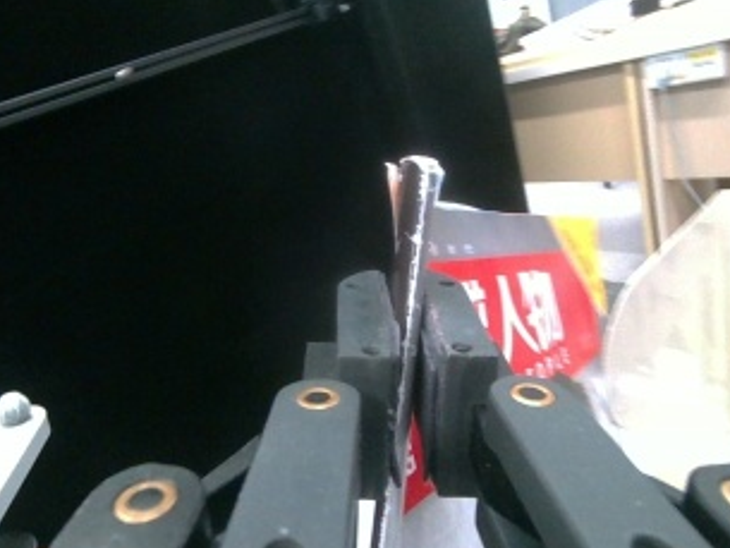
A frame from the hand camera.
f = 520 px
point (728, 290) depth from viewpoint: 0.3 meters
point (283, 312) distance from lens: 1.3 meters
point (700, 329) range from camera: 0.3 meters
point (34, 221) z distance from camera: 1.0 meters
camera-to-point (676, 166) distance: 1.5 meters
point (367, 13) depth (from camera): 1.3 meters
